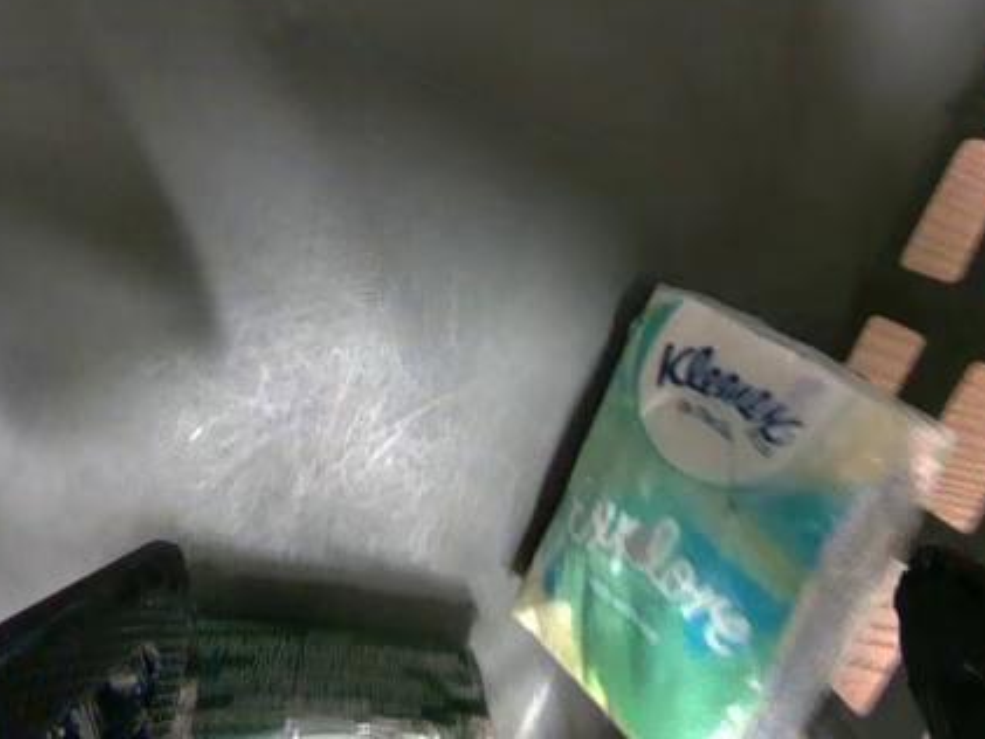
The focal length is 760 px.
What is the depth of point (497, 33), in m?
0.127
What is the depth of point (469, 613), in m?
0.161
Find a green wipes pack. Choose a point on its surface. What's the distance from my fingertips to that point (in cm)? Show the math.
Where the fingertips would meet: pixel (531, 588), depth ≈ 9.5 cm
Green wipes pack: pixel (738, 508), depth ≈ 11.9 cm
Forward = object depth − fingertip depth = 11.9 − 9.5 = 2.4 cm
Right of the fingertips ≈ 3.2 cm
Down from the fingertips ≈ -0.4 cm
Total distance = √(forward² + right² + down²) = √(2.4² + 3.2² + (-0.4)²) = 4.0 cm
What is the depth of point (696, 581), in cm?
12.3
